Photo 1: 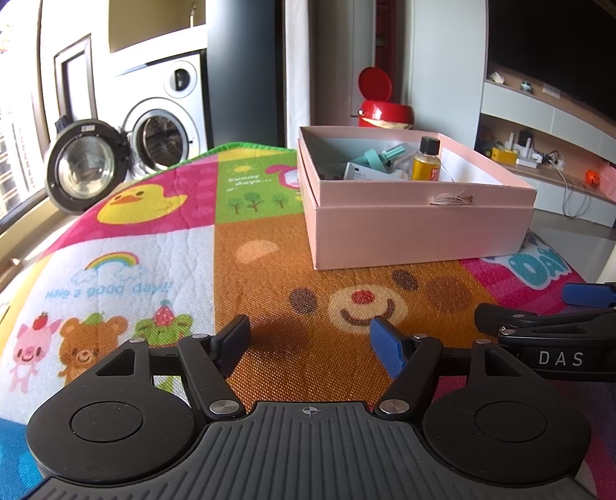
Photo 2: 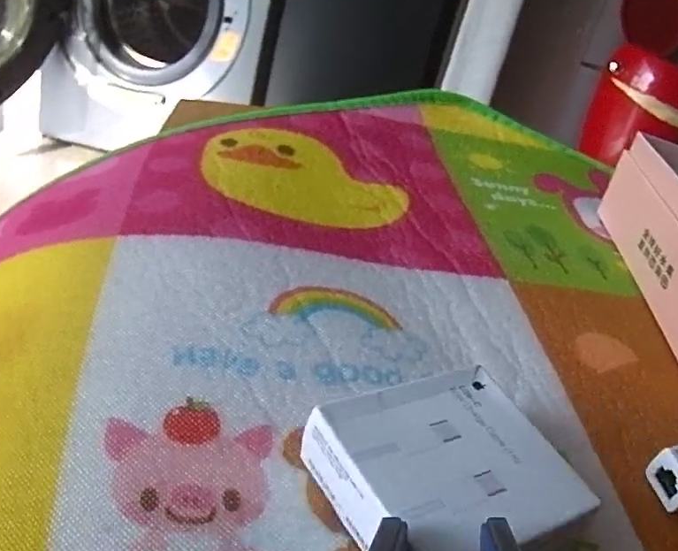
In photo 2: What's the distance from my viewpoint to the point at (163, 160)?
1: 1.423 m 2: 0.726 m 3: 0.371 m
3
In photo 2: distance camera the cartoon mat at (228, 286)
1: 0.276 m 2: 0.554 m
1
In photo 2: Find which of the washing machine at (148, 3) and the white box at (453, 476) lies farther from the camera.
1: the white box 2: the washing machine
2
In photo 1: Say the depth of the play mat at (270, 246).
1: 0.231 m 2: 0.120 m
1
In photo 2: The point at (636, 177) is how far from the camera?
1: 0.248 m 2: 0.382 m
2
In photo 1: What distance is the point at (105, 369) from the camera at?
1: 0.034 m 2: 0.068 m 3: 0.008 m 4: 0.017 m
2
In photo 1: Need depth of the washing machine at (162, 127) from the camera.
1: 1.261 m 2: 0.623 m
1
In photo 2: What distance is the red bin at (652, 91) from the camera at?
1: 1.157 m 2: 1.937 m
1
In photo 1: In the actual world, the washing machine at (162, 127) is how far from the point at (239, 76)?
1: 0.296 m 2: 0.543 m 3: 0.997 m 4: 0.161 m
2
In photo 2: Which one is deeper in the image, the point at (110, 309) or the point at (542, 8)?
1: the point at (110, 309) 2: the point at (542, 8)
2
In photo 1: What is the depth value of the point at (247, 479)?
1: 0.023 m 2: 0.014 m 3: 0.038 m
3
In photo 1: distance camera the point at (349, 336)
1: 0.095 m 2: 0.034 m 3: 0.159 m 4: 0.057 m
3
